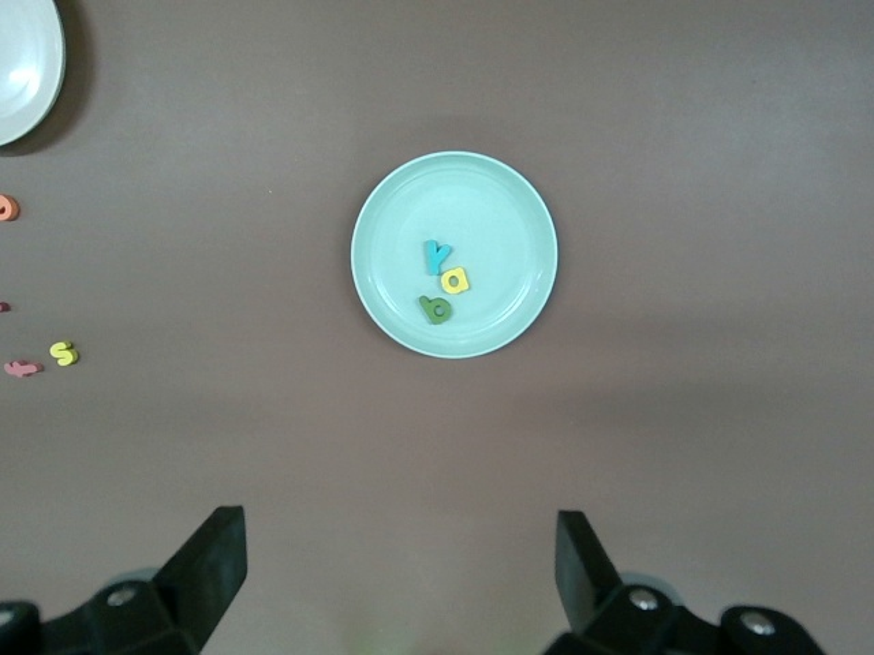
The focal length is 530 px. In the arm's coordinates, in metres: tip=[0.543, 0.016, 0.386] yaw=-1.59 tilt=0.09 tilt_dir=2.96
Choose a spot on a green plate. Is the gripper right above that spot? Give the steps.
Green plate: at (462, 201)
Going straight down, the gripper lands at: (431, 311)
Error right in the image: about 0.031 m
Error up in the image: about 0.109 m
Image right, in the arm's axes = (cos(yaw), sin(yaw)) = (cos(-1.59), sin(-1.59)) = (-0.019, -1.000)
Image up, in the arm's axes = (-sin(yaw), cos(yaw)) = (1.000, -0.019)
Move = error right * image right + error up * image up = 0.031 * (-0.019, -1.000) + 0.109 * (1.000, -0.019) = (0.108, -0.033) m
Target = tip + move = (0.543, 0.016) + (0.108, -0.033) = (0.651, -0.017) m
Length of the move = sqrt(0.108^2 + (-0.033)^2) = 0.113 m
Lined up (within 0.02 m)? 0.113 >= 0.02, so no
